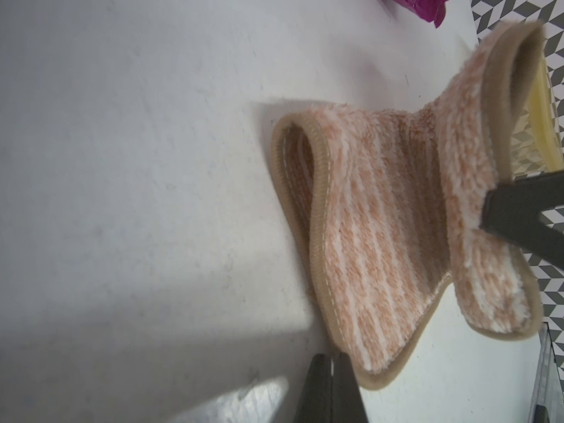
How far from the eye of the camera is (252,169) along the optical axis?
0.310 feet

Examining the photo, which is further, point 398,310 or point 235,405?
point 398,310

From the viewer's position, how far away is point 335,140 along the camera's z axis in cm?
8.4

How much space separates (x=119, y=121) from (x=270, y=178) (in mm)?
50

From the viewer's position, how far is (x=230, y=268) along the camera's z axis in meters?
0.08

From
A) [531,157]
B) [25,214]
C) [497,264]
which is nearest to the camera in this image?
[25,214]

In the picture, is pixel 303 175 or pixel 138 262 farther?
pixel 303 175

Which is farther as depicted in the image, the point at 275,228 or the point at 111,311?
the point at 275,228

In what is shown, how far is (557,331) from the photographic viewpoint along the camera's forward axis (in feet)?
1.37

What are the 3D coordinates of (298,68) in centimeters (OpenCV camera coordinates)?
(0.9, -6.6, 11.9)

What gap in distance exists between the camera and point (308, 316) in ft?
0.32

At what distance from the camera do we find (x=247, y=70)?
0.331ft

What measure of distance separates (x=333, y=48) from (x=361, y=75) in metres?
0.03

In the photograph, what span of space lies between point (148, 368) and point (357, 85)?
16.7cm

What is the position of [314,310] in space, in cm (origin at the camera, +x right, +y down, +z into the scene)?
(1.4, 4.0, 10.0)

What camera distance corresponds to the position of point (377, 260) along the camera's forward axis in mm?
102

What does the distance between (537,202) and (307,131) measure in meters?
0.09

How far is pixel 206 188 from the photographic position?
83mm

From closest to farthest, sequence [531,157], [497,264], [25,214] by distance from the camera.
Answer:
[25,214] < [497,264] < [531,157]

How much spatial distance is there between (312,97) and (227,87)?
1.87 inches

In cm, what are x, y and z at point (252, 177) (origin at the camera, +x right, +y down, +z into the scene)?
(-1.1, -1.2, 9.4)

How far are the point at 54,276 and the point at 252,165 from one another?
0.06 m

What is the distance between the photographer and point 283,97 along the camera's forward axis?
11.0cm
